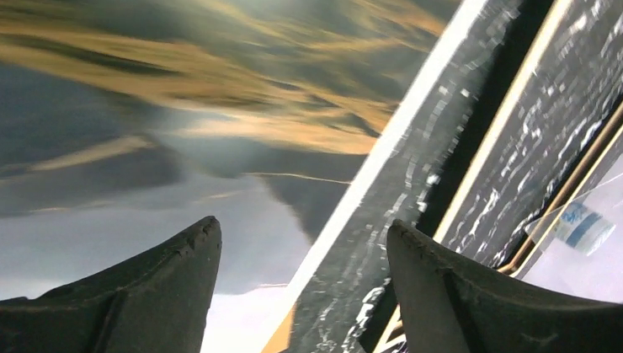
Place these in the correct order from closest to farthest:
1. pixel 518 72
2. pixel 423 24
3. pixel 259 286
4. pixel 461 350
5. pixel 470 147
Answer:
1. pixel 461 350
2. pixel 423 24
3. pixel 259 286
4. pixel 518 72
5. pixel 470 147

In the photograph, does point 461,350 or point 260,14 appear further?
point 260,14

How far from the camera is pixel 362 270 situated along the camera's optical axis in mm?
315

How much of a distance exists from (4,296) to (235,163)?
0.108 m

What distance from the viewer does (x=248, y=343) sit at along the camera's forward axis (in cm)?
27.0

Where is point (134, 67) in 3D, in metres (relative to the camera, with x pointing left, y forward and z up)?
(0.062, 0.125, 0.038)

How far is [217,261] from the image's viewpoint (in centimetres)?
14.3

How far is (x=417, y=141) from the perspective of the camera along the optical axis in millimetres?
253

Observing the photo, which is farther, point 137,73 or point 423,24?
point 423,24

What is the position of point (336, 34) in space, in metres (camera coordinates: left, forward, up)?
(-0.011, 0.165, 0.064)

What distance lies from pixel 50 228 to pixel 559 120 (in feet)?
1.456

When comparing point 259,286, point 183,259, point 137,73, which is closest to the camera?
point 183,259

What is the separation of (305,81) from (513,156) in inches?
11.26

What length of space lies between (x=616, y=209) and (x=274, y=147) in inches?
29.86

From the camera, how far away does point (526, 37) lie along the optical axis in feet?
0.812

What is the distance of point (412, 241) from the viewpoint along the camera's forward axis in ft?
0.375

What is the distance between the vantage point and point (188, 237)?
0.384ft

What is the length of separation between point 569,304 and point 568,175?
22.05 inches

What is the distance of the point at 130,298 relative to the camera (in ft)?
0.240

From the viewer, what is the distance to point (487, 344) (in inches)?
2.60

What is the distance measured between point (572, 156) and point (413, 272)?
1.593ft

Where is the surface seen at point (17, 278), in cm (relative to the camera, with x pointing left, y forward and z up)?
(11.9, 14.3, -4.1)

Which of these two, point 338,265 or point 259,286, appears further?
point 338,265
